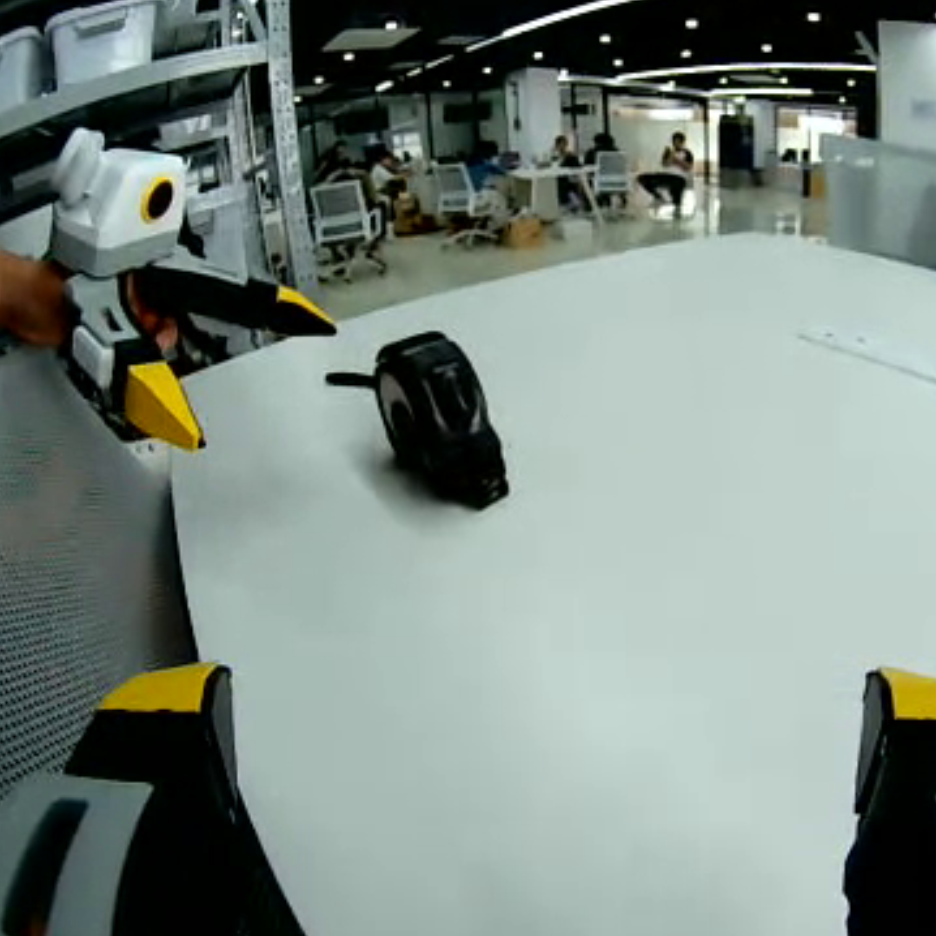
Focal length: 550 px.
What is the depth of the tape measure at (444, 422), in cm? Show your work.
Actual size ≈ 11.4 cm
Edge pixels: (381, 349), (508, 495)
Size in the image = √((508 - 381)² + (495 - 349)²) = 194 px
Depth = focal length × actual size / size in the image = 550 × 11.4 / 194 = 32.3 cm
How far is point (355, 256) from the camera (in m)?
4.493
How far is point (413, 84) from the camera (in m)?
5.058
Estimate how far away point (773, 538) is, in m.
0.268
